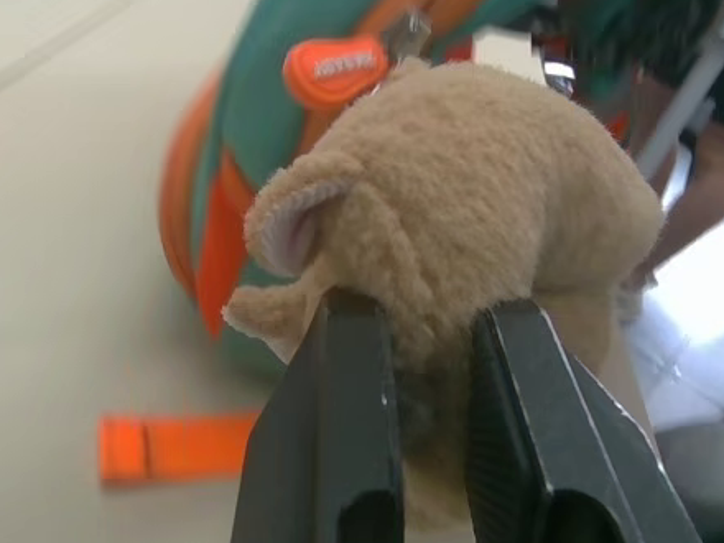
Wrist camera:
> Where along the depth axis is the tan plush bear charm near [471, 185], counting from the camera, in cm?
8.7
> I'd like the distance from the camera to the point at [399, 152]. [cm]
9.0
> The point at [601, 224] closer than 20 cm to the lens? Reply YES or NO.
YES
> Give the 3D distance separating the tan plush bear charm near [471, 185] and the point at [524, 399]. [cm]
3.2
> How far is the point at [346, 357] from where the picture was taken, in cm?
7.1
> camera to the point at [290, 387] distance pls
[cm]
7.4
